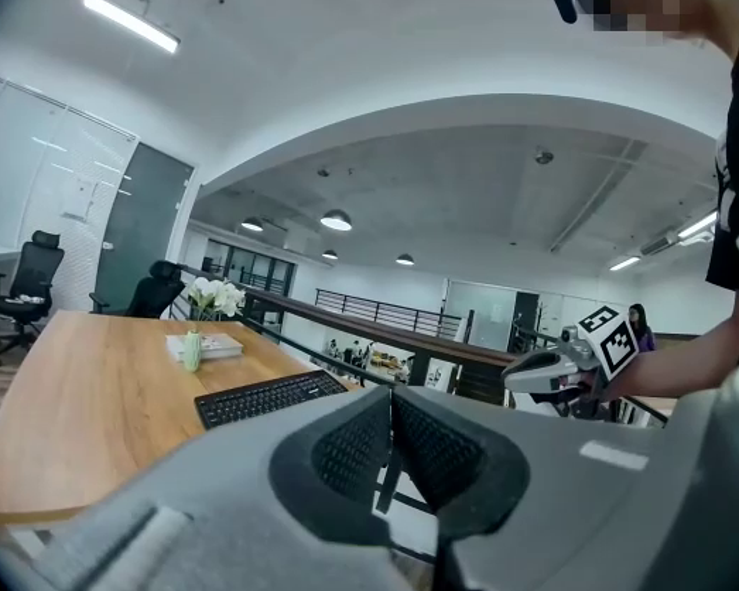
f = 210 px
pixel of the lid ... not found
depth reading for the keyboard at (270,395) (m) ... 0.6
